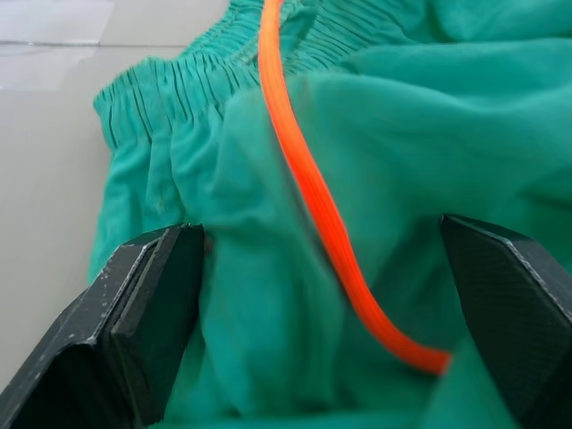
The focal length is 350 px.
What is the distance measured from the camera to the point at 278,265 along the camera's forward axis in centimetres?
8.0

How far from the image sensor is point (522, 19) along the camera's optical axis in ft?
0.34

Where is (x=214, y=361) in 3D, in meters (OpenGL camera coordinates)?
(-0.016, -0.033, -0.078)

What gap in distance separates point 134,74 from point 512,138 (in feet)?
0.36

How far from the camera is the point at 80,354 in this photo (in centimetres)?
5.4

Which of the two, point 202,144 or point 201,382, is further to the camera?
point 202,144

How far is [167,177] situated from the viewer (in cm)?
10.2

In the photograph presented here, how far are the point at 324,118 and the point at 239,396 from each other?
66 millimetres

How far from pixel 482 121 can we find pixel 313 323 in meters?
0.06

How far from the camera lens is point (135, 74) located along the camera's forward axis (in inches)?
4.50

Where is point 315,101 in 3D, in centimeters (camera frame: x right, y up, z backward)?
(0.7, 2.7, -8.6)

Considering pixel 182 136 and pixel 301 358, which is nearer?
pixel 301 358

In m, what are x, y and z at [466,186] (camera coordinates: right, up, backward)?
(0.044, 0.006, -0.087)

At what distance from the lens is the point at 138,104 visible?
0.11m

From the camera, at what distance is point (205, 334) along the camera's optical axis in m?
0.08

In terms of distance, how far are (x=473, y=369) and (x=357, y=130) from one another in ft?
0.20

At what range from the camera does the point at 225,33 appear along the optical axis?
138 millimetres

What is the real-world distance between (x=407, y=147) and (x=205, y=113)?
58mm

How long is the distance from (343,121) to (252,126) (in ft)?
0.07

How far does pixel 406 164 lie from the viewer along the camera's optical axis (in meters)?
0.09
